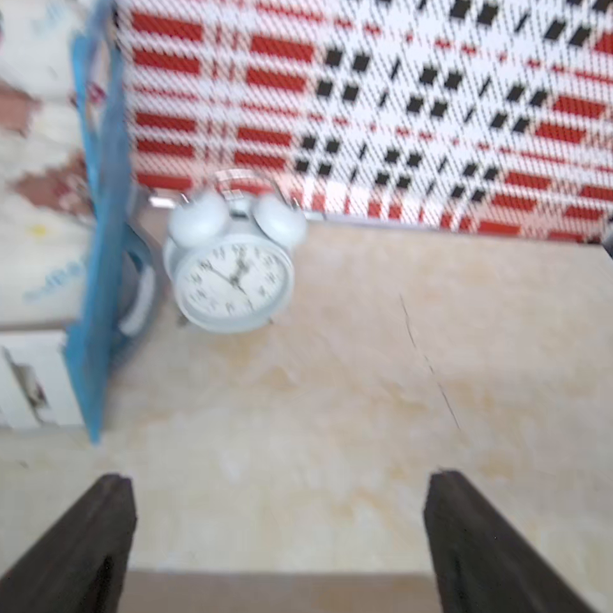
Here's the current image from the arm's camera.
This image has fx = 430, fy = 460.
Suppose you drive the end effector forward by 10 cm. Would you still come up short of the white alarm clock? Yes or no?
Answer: Yes.
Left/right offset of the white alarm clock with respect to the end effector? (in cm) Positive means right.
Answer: -2.8
